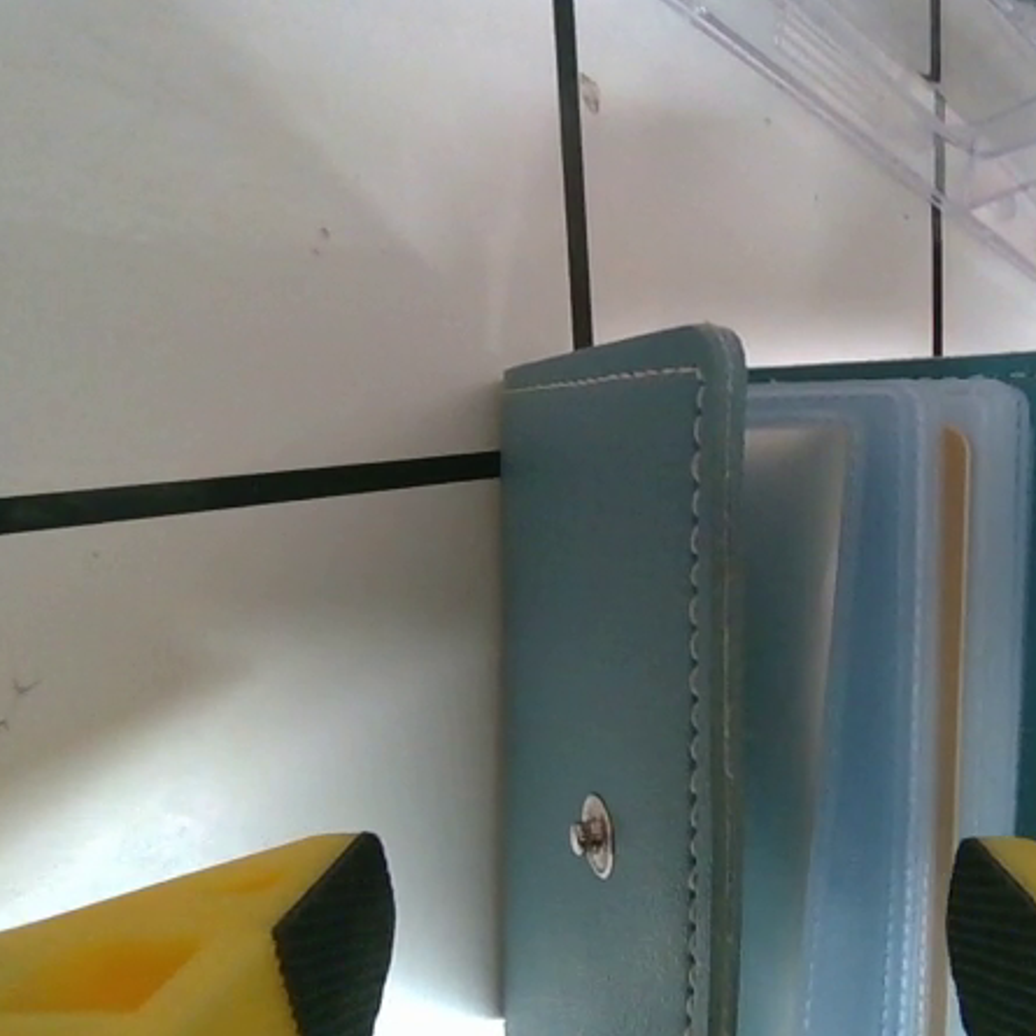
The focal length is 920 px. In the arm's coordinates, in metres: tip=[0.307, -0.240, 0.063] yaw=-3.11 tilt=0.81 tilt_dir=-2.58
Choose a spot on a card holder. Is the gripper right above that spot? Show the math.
Card holder: pixel (615, 725)
Where the gripper would land: (670, 878)
Gap right in the picture ~ 0.005 m, ignoring height (the point only appears left of the landing spot because of the viewpoint)
Gap up in the picture ~ 0.011 m
Picture right, in the arm's axes = (cos(yaw), sin(yaw)) = (cos(-3.11), sin(-3.11)) = (-1.000, -0.032)
Picture up, in the arm's axes = (-sin(yaw), cos(yaw)) = (0.032, -1.000)
Move = gap right * picture right + gap up * picture up = 0.005 * (-1.000, -0.032) + 0.011 * (0.032, -1.000) = (-0.005, -0.011) m
New position = tip + move = (0.307, -0.240) + (-0.005, -0.011) = (0.302, -0.251) m
Distance to move = sqrt((-0.005)**2 + (-0.011)**2) = 0.012 m
Lined up (within 0.02 m)? 0.012 < 0.02, so yes
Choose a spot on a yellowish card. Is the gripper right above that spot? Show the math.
Yellowish card: pixel (955, 655)
Where the gripper would land: (670, 878)
Gap right in the picture ~ 0.031 m
Gap up in the picture ~ 0.020 m
Picture right, in the arm's axes = (cos(yaw), sin(yaw)) = (cos(-3.11), sin(-3.11)) = (-1.000, -0.032)
Picture up, in the arm's axes = (-sin(yaw), cos(yaw)) = (0.032, -1.000)
Move = gap right * picture right + gap up * picture up = 0.031 * (-1.000, -0.032) + 0.020 * (0.032, -1.000) = (-0.030, -0.021) m
New position = tip + move = (0.307, -0.240) + (-0.030, -0.021) = (0.277, -0.261) m
Distance to move = sqrt((-0.030)**2 + (-0.021)**2) = 0.037 m
Lined up (within 0.02 m)? 0.037 >= 0.02, so no
